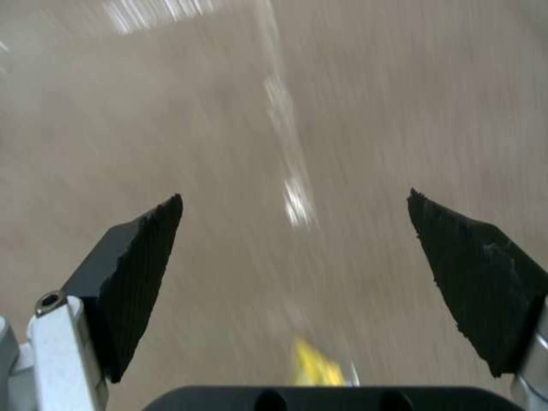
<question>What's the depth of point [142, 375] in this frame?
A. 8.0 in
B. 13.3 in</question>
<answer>B</answer>
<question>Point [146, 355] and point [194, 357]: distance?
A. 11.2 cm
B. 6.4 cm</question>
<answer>B</answer>
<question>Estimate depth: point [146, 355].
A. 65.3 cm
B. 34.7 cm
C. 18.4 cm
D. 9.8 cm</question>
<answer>B</answer>
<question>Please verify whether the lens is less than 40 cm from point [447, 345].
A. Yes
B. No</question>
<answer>A</answer>
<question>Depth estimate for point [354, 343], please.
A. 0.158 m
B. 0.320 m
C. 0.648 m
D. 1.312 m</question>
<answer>B</answer>
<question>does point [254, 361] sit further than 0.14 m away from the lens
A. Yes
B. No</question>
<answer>A</answer>
